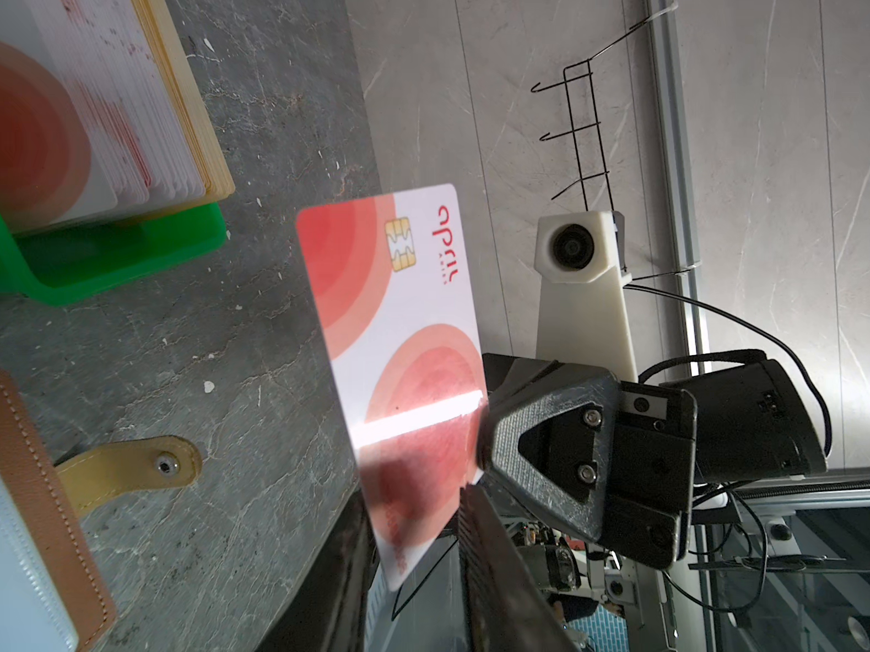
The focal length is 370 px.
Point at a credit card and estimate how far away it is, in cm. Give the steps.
Location: (405, 334)
Opposite edges: (373, 197), (440, 530)
Span in pixels = √((440 − 373)² + (530 − 197)²) = 340 px
Real span ≈ 8.4 cm
Distance = focal length × real span ÷ span in pixels = 370 × 8.4 ÷ 340 = 9.1 cm
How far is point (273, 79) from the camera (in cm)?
34.7
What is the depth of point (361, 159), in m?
0.559
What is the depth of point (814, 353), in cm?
59.7
